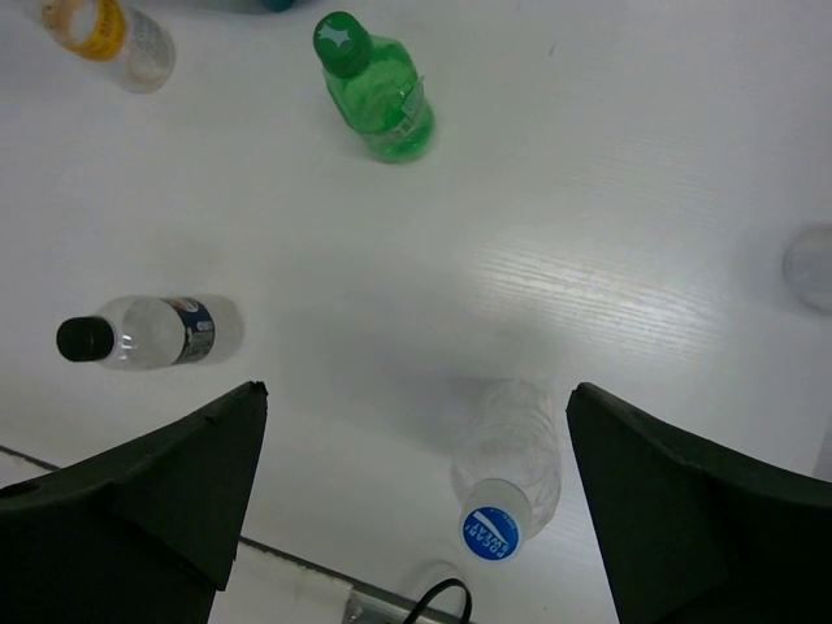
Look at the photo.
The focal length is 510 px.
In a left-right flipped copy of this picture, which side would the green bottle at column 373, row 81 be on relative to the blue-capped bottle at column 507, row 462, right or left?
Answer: right
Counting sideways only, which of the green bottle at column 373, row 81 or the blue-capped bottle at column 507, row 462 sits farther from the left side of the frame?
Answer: the blue-capped bottle
